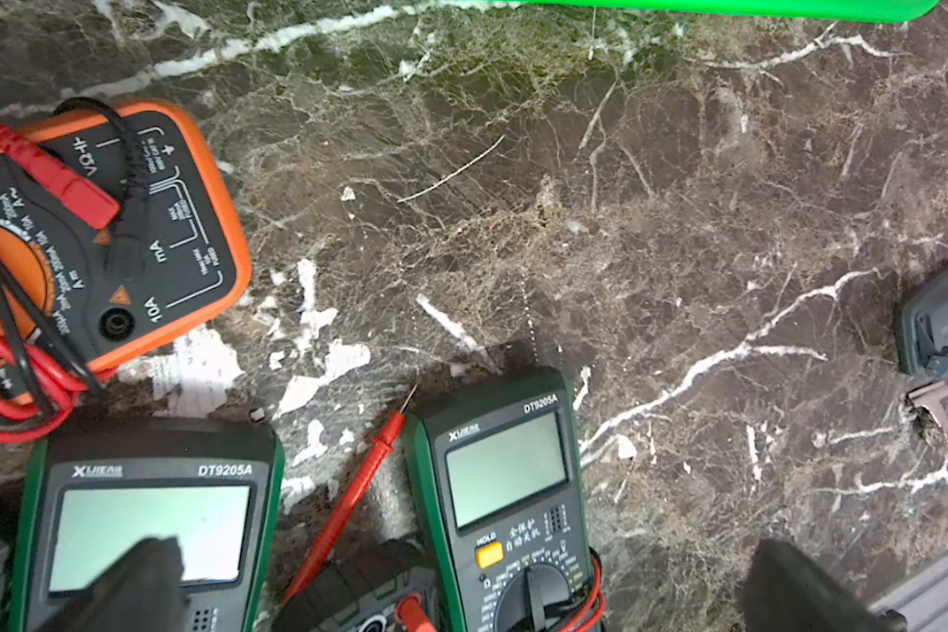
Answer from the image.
fingertips to the orange multimeter located at x=0, y=269: Left: 5.4 inches, up: 0.0 inches, forward: 3.6 inches
